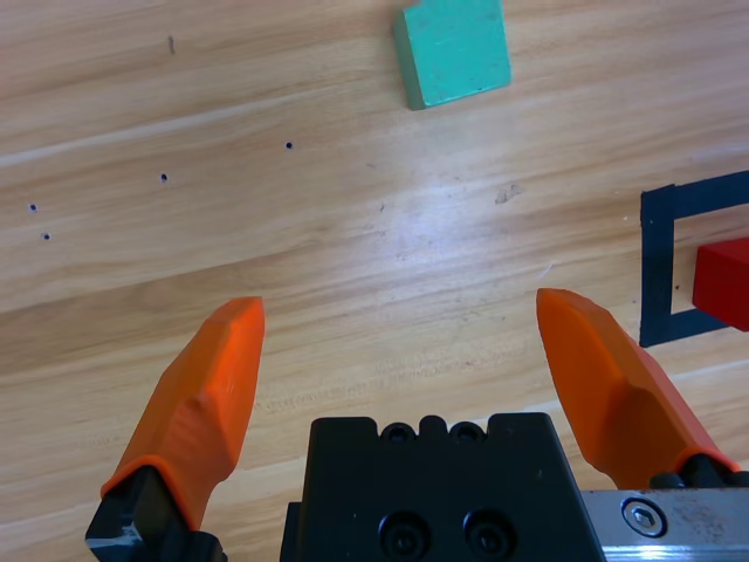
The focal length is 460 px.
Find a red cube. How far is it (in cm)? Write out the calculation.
Pixel: (722, 282)
Edges: (720, 241), (720, 320)
Size in pixels = 320 - 241 = 79 px
Real size ≈ 4.7 cm
Distance from the camera = focal length * real size / size in pixels = 460 * 4.7 / 79 = 27.4 cm
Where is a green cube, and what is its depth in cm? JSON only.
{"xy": [453, 49], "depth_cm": 19.1}
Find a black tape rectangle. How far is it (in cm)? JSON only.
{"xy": [658, 264], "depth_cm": 27.8}
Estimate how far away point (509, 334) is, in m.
0.29
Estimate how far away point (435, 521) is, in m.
0.06
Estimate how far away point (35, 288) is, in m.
0.25
